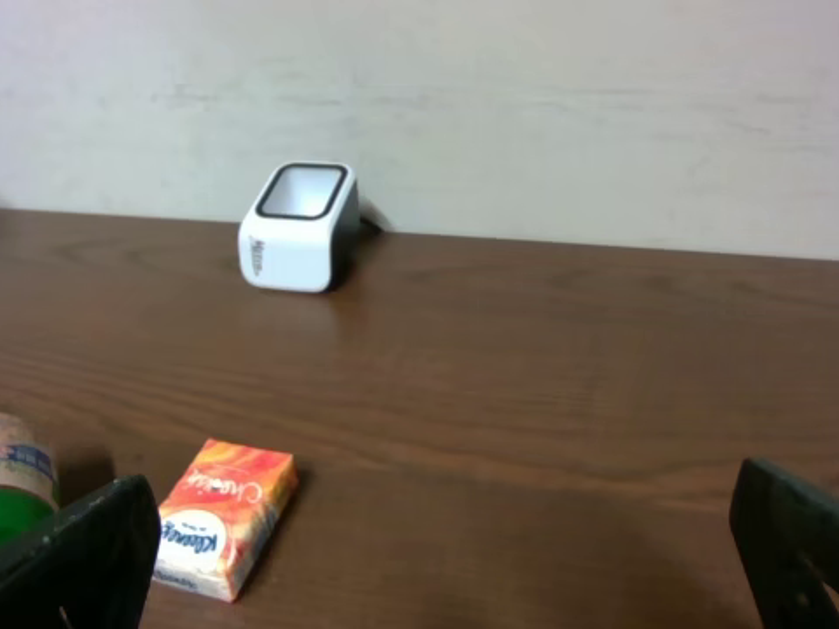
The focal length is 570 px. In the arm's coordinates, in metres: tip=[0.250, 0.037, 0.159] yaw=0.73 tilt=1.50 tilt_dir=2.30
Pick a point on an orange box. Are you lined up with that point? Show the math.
Orange box: at (221, 507)
Where the gripper would land, going straight down: below the image
Offset right in the image ≈ -0.108 m
Offset up in the image ≈ 0.126 m
Image right, in the arm's axes = (cos(yaw), sin(yaw)) = (cos(0.73), sin(0.73)) = (0.745, 0.667)
Image up, in the arm's axes = (-sin(yaw), cos(yaw)) = (-0.667, 0.745)
Move = offset right × image right + offset up × image up = -0.108 × (0.745, 0.667) + 0.126 × (-0.667, 0.745) = (-0.165, 0.022) m
New position = tip + move = (0.250, 0.037) + (-0.165, 0.022) = (0.085, 0.059) m
Length of the move = √((-0.165)² + 0.022²) = 0.166 m
Lined up (within 0.02 m)? 0.166 ≥ 0.02, so no
